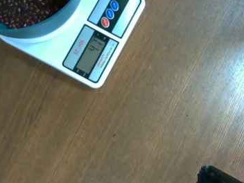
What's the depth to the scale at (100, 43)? 0.318 metres.
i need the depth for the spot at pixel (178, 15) 0.352 metres.
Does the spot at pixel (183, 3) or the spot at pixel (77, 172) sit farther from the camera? The spot at pixel (183, 3).
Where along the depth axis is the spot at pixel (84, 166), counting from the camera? 0.303 metres.
